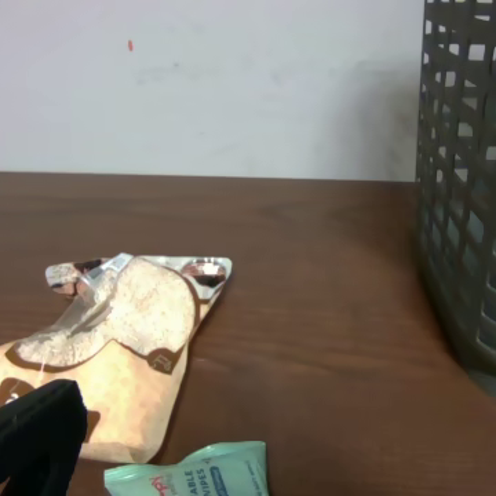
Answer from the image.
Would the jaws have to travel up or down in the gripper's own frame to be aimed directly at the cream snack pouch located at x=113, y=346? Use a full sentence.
For pointing at the cream snack pouch located at x=113, y=346, the required vertical shift in the end effector's frame is down.
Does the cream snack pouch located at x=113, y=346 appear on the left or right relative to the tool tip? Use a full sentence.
The cream snack pouch located at x=113, y=346 is positioned to the gripper's left.
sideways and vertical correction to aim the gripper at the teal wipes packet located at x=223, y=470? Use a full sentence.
Lining the jaws up with the teal wipes packet requires a translation of 36 mm left and 129 mm down.
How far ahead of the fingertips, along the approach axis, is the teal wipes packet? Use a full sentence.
Measured along the approach axis, the fingertips are short of the teal wipes packet by 83 mm.
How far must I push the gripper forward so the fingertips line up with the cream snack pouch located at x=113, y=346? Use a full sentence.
The forward offset of the cream snack pouch located at x=113, y=346 from the gripper's fingertips along the tool axis is 178 mm.
